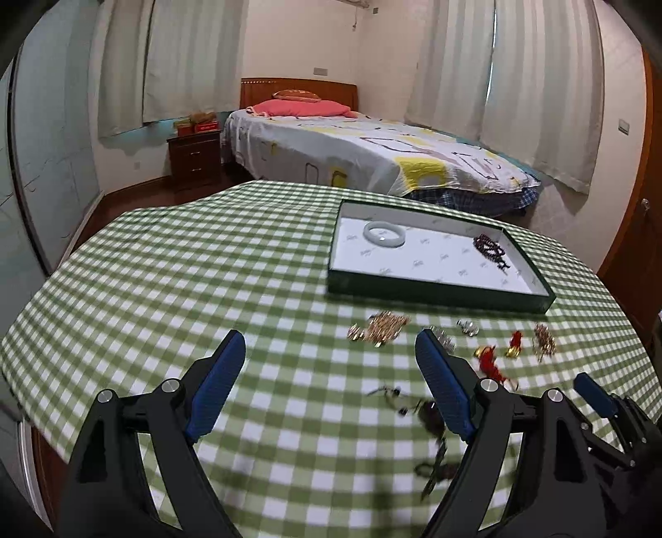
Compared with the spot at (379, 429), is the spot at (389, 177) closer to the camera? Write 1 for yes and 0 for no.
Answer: 0
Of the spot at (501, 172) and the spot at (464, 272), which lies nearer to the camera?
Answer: Looks like the spot at (464, 272).
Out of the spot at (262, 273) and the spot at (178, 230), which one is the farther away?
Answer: The spot at (178, 230) sits farther back.
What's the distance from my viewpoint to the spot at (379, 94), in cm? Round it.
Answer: Roughly 229 cm from the viewpoint.
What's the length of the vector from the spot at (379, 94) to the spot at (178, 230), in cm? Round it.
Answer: Roughly 274 cm in a straight line.
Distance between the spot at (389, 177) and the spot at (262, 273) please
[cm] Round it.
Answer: 47 cm
